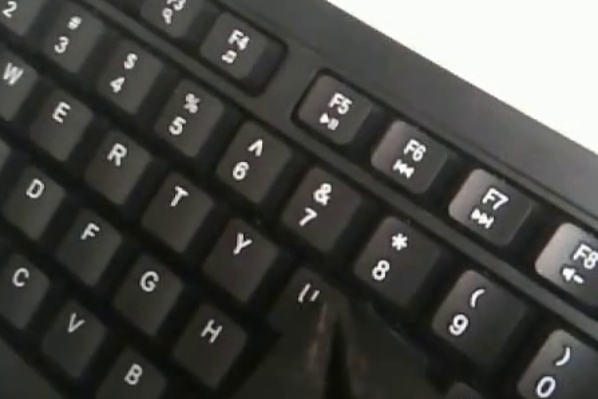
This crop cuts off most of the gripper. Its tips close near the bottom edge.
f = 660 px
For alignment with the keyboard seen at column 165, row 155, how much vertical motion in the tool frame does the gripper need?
About 29mm up.
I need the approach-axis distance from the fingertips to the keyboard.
Looks like 48mm.
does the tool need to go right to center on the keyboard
Nope
